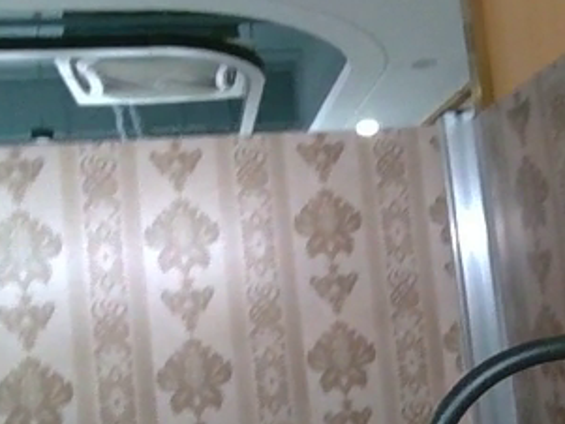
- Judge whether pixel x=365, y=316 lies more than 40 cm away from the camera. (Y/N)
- Y
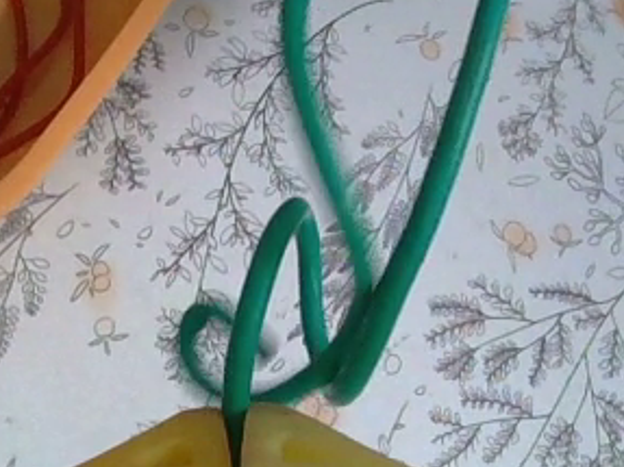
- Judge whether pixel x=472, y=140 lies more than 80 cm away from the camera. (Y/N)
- N
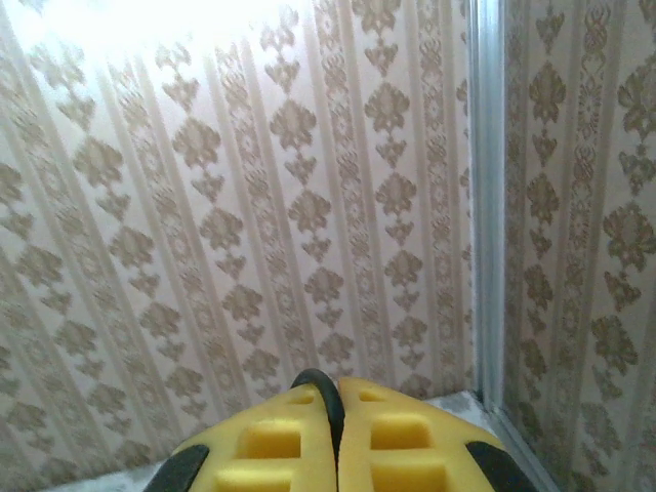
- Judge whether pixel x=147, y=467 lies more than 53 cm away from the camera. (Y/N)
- Y
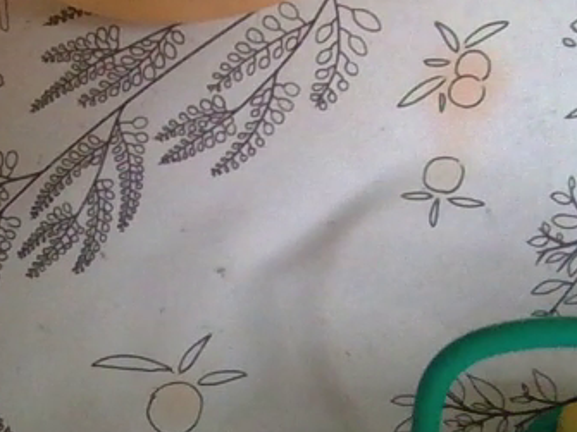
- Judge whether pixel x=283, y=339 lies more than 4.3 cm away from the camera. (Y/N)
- Y
